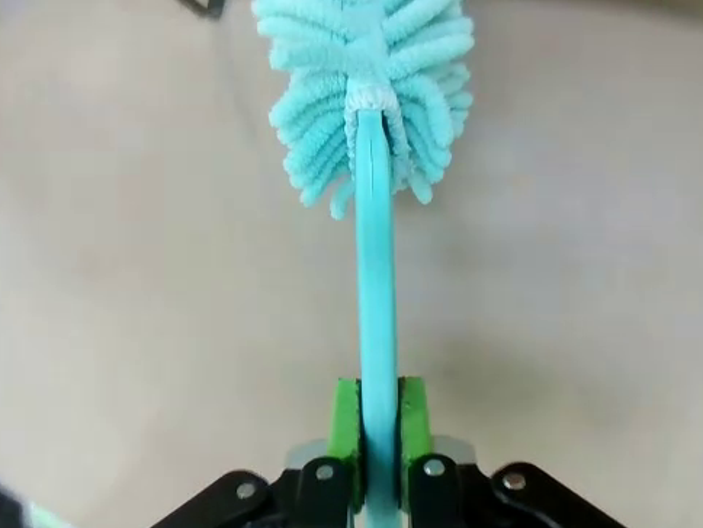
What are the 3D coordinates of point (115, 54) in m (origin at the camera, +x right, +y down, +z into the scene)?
(-0.176, -0.157, 0.350)

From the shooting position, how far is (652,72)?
0.757 ft

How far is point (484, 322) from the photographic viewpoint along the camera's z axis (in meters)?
0.266

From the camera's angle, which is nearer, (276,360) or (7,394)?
(276,360)

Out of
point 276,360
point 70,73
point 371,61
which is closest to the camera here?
point 371,61

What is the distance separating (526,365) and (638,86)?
0.155 m

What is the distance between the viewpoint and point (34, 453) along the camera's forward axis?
39.8 cm

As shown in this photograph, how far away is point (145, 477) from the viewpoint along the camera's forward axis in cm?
34.9

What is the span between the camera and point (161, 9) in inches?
13.17

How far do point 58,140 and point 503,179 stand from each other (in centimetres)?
33.6

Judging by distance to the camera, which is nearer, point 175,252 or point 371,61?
point 371,61

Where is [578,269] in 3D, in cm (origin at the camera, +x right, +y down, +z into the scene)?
(11.4, 0.3, 24.9)

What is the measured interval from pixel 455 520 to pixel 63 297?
380mm

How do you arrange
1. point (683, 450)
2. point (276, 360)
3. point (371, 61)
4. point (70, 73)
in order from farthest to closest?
point (70, 73) → point (276, 360) → point (683, 450) → point (371, 61)

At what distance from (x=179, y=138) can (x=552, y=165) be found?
230 mm

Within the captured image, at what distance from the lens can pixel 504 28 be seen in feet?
0.844

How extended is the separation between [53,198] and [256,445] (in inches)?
9.88

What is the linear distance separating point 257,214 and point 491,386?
16.5 centimetres

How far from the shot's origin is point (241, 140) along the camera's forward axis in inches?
12.32

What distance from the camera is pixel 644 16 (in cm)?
23.0

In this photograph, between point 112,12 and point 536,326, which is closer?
point 536,326

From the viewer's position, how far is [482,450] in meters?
0.267

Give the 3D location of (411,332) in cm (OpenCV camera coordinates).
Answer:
(3.2, 3.6, 28.0)
